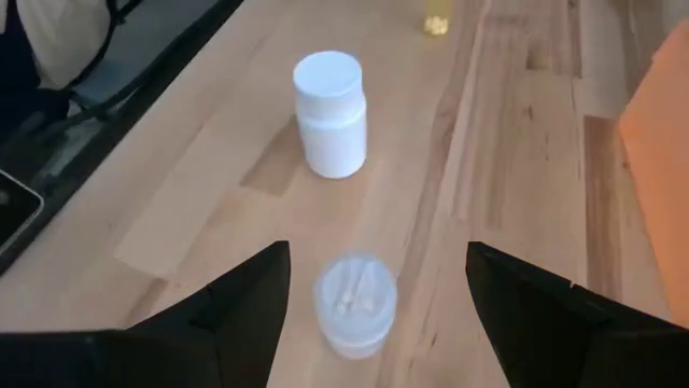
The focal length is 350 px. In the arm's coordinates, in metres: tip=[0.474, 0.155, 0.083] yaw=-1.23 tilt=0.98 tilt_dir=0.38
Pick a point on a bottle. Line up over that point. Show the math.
Bottle: pixel (353, 304)
Where the gripper would land: (382, 284)
Gap right in the image ≈ -0.011 m
Gap up in the image ≈ -0.007 m
Image right, in the arm's axes = (cos(yaw), sin(yaw)) = (cos(-1.23), sin(-1.23)) = (0.334, -0.942)
Image up, in the arm's axes = (-sin(yaw), cos(yaw)) = (0.942, 0.334)
Move = gap right × image right + gap up × image up = -0.011 × (0.334, -0.942) + (-0.007) × (0.942, 0.334) = (-0.010, 0.008) m
Target = tip + move = (0.474, 0.155) + (-0.010, 0.008) = (0.464, 0.163) m
Length of the move = √((-0.010)² + 0.008²) = 0.013 m
Already lined up (within 0.02 m)? 0.013 < 0.02, so yes
